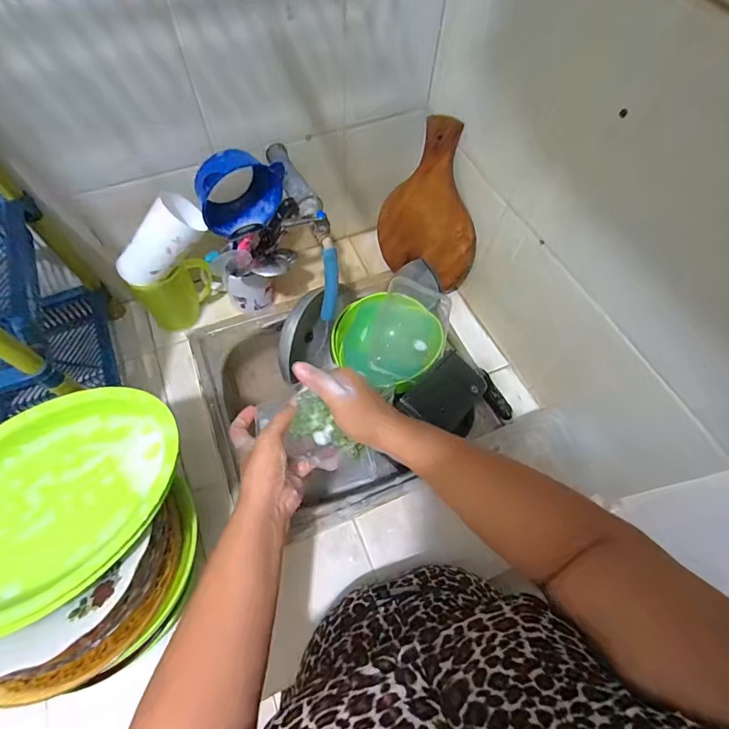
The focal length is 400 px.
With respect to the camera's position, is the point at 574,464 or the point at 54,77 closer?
the point at 54,77

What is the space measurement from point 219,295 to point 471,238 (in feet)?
1.483

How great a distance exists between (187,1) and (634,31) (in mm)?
431

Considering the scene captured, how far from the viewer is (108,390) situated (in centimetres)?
37.6

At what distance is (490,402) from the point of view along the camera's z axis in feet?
2.125

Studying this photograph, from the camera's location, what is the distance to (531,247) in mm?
536

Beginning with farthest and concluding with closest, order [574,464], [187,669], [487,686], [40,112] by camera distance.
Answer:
[574,464]
[40,112]
[187,669]
[487,686]

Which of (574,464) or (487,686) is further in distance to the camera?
(574,464)

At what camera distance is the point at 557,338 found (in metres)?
0.550

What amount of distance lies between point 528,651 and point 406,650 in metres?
0.086

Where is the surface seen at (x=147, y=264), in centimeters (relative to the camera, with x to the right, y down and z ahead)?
(-30.5, -14.0, 56.2)

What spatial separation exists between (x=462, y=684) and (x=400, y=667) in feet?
0.153

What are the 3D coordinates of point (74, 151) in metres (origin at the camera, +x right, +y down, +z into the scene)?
(-0.355, -0.261, 0.492)

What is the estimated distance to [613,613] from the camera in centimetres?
25.9

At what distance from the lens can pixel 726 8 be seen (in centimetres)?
28.1

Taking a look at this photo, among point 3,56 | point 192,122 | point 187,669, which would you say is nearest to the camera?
point 187,669

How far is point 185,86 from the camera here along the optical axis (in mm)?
481

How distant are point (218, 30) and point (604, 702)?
0.673 metres

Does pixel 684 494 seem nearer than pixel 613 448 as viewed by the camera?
Yes

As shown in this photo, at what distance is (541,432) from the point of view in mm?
627

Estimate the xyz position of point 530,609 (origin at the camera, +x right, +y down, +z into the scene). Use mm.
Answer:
(127, 188, 307)

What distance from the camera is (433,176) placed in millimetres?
619

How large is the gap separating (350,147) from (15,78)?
16.22 inches
